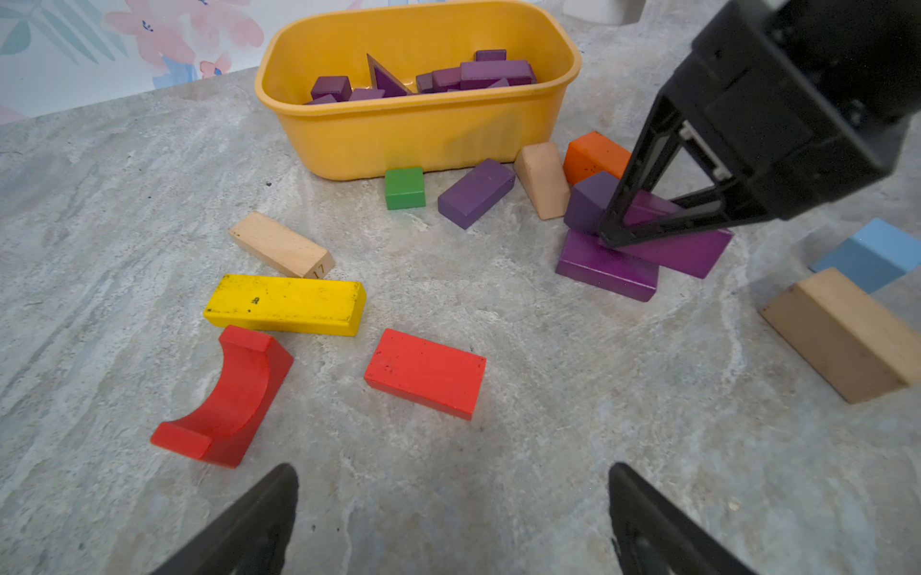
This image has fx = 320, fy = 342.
Input: If the wrist camera were aimed at the tan block @ [826, 324], which way should it pan to aim at the purple bar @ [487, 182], left or right?
Output: left
Input: Of the two ends of the x-interval covering the purple bar and the tan block @ [826, 324], which, right or left, is set by the purple bar?
Output: left
